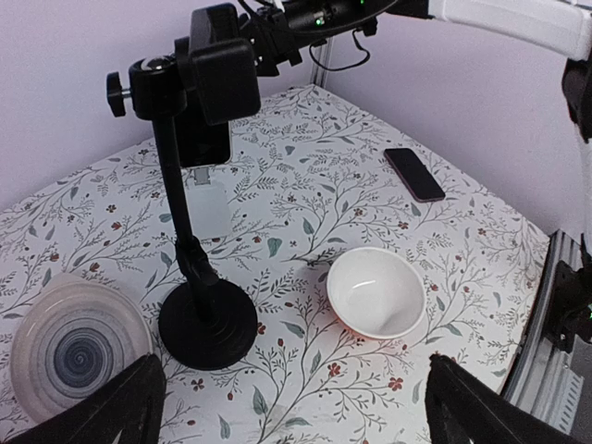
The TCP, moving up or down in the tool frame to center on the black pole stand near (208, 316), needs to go 14.1 cm down.
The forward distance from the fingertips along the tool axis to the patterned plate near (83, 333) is 14.1 cm.
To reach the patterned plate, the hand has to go left.
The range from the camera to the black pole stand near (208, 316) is 31.2 cm.
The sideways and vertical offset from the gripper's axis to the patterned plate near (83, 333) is 24.0 cm left and 15.6 cm down.
